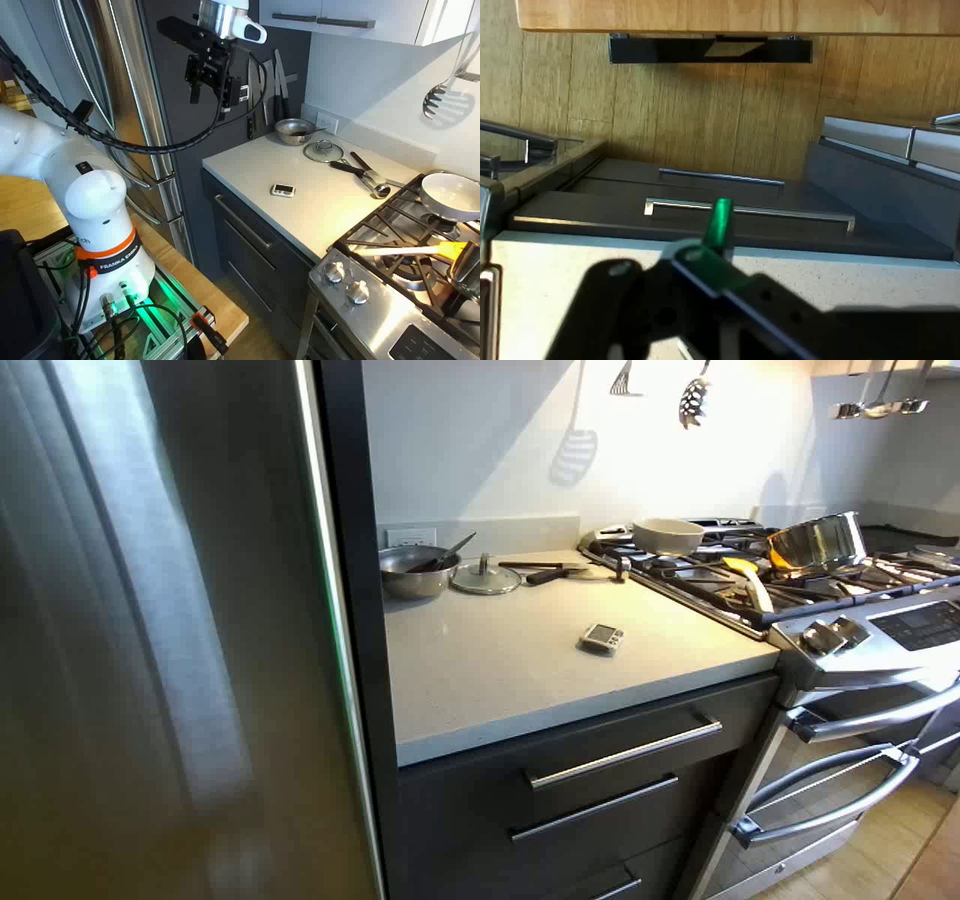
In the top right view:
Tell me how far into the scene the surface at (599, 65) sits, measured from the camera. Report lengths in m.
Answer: 1.45 metres
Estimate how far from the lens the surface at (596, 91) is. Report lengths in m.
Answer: 1.47 metres
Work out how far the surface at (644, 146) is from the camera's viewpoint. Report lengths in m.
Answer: 1.51 metres
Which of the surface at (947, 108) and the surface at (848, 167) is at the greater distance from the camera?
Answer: the surface at (947, 108)
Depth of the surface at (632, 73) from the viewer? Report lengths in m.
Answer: 1.46 metres
